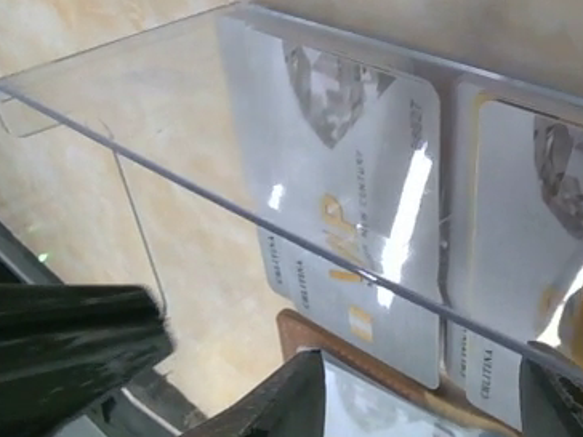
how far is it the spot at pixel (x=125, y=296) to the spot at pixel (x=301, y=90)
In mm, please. The segment joining the spot at pixel (x=125, y=296) and the spot at pixel (x=301, y=90) has a length of 64 mm.
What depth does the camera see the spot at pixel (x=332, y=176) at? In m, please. The distance between the lens and the spot at pixel (x=332, y=176) is 0.177 m.
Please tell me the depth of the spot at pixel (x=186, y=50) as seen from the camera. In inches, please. The camera sees the spot at pixel (x=186, y=50) at a depth of 8.4 in.
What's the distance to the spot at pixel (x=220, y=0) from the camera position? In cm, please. The spot at pixel (x=220, y=0) sits 19.0 cm from the camera.
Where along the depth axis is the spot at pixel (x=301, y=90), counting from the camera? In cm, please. In this image, the depth of the spot at pixel (x=301, y=90) is roughly 17.3 cm.
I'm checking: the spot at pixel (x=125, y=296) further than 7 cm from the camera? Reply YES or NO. YES
